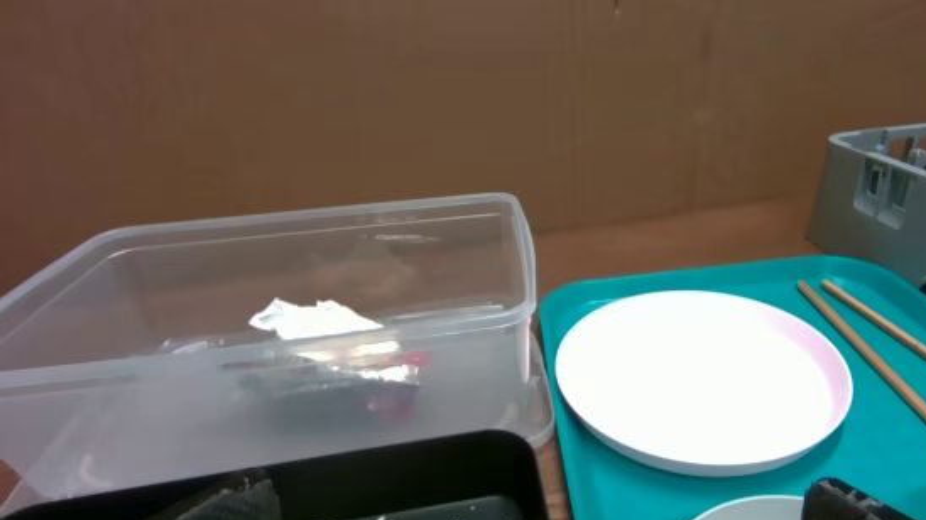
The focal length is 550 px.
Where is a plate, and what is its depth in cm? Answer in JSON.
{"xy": [703, 380], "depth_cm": 37.2}
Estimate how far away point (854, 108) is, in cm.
64.2
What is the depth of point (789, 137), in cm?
64.1
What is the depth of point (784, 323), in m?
0.398
